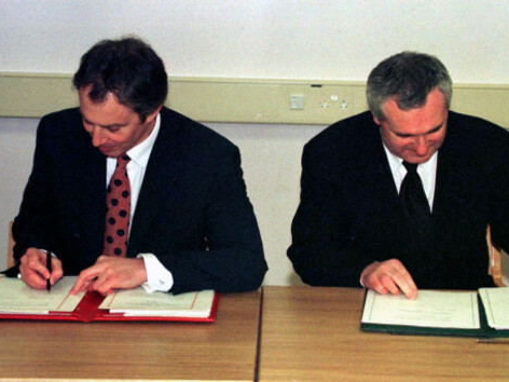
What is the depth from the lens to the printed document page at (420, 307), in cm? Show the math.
Edge pixels: (362, 307), (479, 311)
Physical span across the line of sight ~ 32.1 cm
Span in pixels = sqrt((479 - 362)**2 + (311 - 307)**2) = 117 px
Focal length ~ 750 px
Distance = focal length * physical span / span in pixels = 750 * 32.1 / 117 = 205.8 cm
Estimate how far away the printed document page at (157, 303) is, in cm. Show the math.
Edge pixels: (101, 303), (213, 306)
Physical span across the line of sight ~ 30.7 cm
Span in pixels = sqrt((213 - 101)**2 + (306 - 303)**2) = 112 px
Distance = focal length * physical span / span in pixels = 750 * 30.7 / 112 = 205.6 cm
